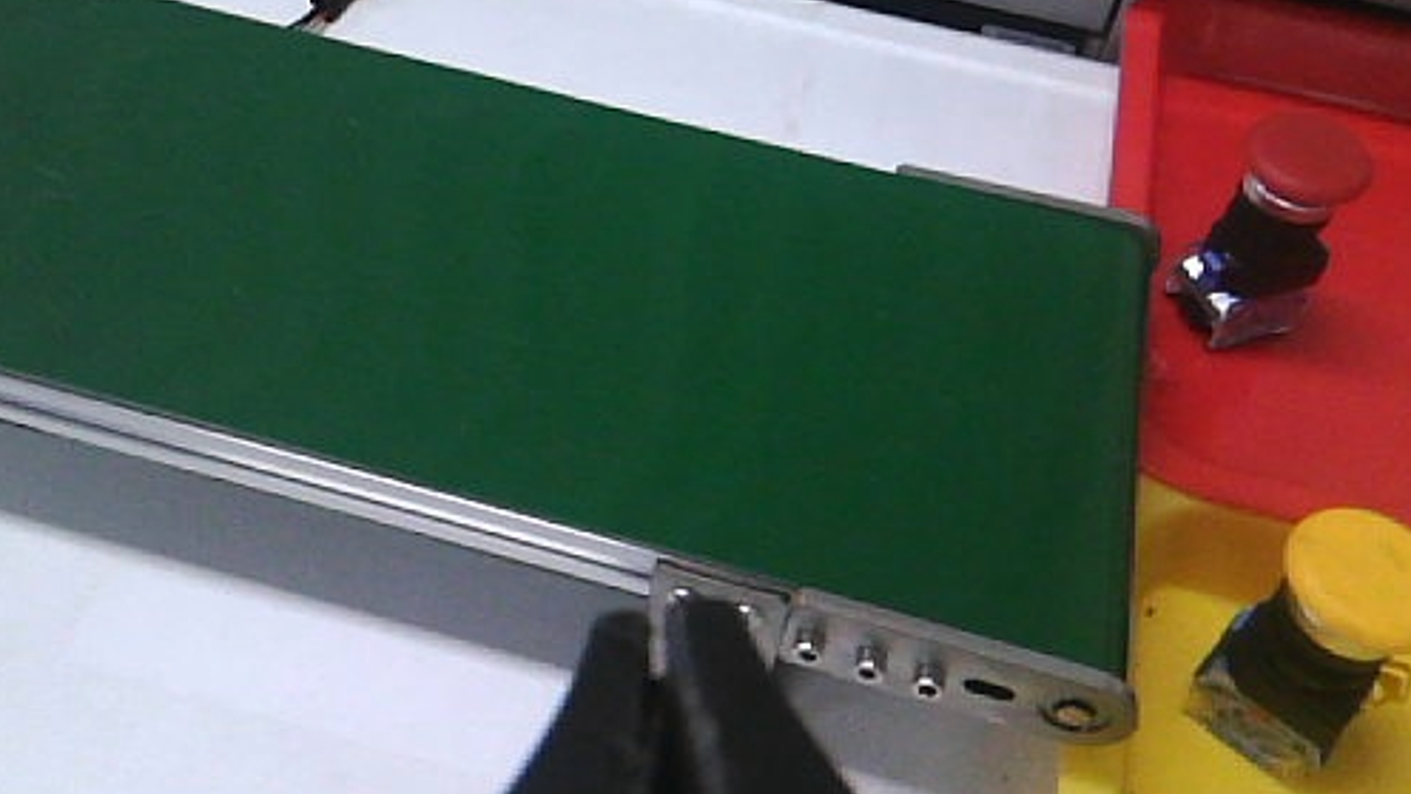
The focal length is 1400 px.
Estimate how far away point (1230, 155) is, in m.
0.542
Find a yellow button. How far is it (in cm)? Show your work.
Position in the image: (1369, 581)
Edge pixels: (1366, 510), (1366, 658)
Span in the image = 658 - 510 = 148 px
Real span ~ 3.7 cm
Depth = focal length * real span / span in the image = 1400 * 3.7 / 148 = 35.0 cm
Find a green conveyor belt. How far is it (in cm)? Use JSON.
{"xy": [726, 351], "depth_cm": 37.3}
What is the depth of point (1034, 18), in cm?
58.0
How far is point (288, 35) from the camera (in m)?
0.440
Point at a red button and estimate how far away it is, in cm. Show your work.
Position in the image: (1307, 160)
Edge pixels: (1250, 159), (1369, 159)
Span in the image = 1369 - 1250 = 119 px
Real span ~ 3.6 cm
Depth = focal length * real span / span in the image = 1400 * 3.6 / 119 = 42.4 cm
